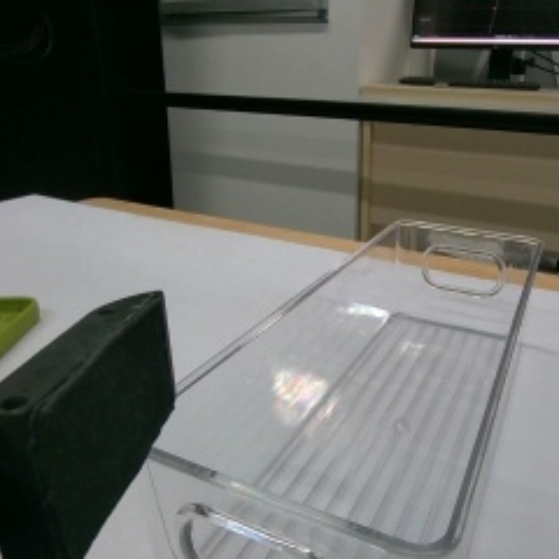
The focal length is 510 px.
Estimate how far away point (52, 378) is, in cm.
6.5
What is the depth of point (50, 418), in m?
0.06
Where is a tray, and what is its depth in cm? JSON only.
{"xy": [320, 455], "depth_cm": 24.1}
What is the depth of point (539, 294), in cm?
42.7
